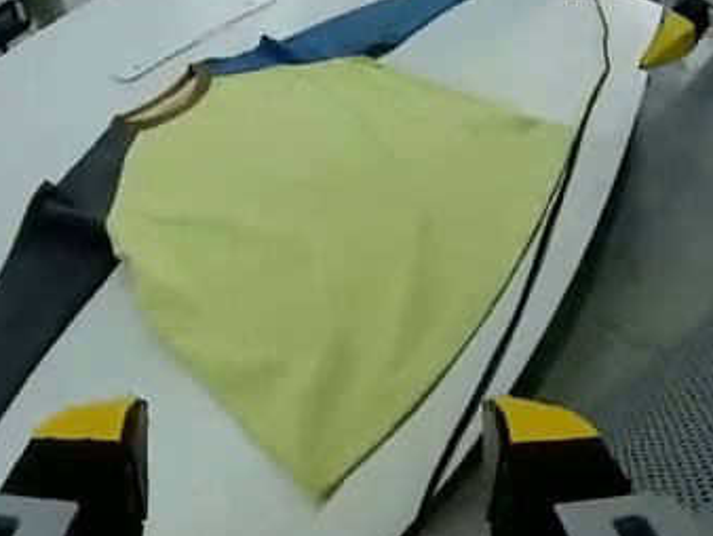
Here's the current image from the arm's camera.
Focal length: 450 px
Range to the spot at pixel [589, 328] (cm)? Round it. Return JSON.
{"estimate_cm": 28}
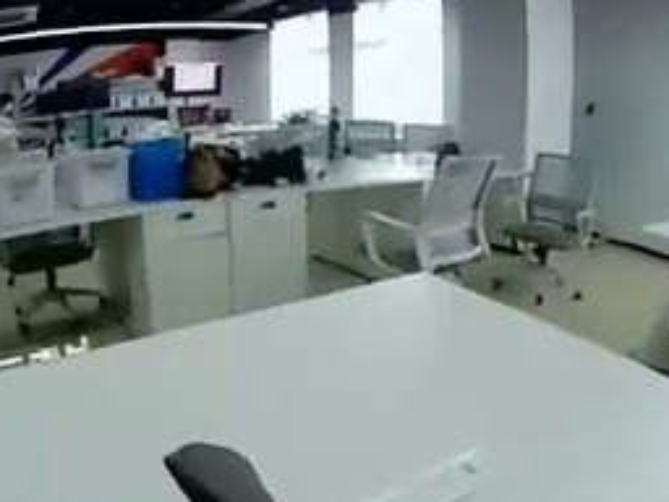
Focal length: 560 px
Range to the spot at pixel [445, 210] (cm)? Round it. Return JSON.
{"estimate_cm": 244}
